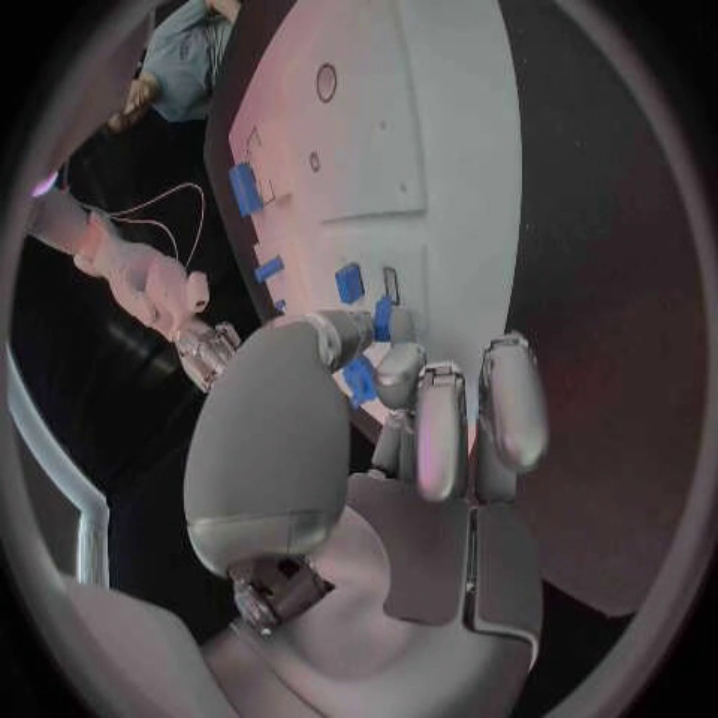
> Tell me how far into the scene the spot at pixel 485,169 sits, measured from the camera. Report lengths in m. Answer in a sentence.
The range from the camera to the spot at pixel 485,169 is 0.067 metres.
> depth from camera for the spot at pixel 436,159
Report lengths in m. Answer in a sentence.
Measured from the camera, the spot at pixel 436,159 is 0.080 metres away.
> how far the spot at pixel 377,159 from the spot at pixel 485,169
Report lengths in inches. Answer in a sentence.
Measured point to point, the spot at pixel 377,159 and the spot at pixel 485,169 are 2.4 inches apart.
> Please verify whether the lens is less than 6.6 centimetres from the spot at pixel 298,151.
No
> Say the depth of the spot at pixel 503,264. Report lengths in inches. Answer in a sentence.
Relative to the camera, the spot at pixel 503,264 sits at a depth of 3.3 inches.
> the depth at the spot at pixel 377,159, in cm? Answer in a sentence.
The distance between the lens and the spot at pixel 377,159 is 9.6 centimetres.
